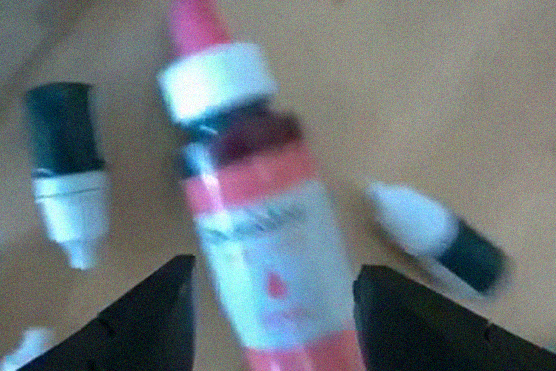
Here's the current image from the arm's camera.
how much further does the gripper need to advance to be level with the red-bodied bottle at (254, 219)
The axial distance from the jaws to the red-bodied bottle at (254, 219) is 0.031 m.
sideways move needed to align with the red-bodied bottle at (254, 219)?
The sideways correction needed to align the end effector with the red-bodied bottle at (254, 219) is 0.005 m to the left.
